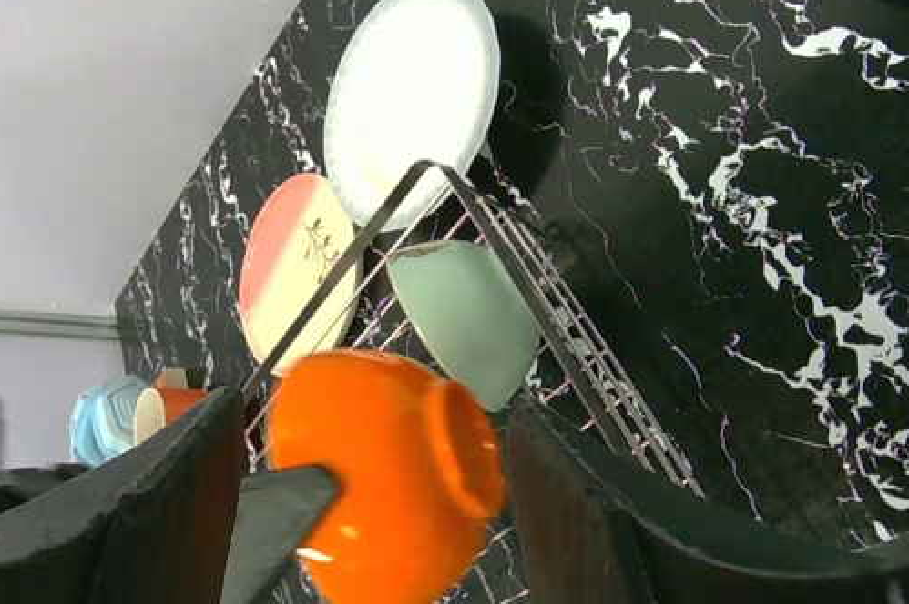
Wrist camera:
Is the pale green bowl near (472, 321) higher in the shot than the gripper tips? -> yes
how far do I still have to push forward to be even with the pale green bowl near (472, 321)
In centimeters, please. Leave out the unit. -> 17.7
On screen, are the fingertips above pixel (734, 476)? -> yes
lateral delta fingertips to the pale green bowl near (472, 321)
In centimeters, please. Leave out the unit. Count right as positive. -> +5.6
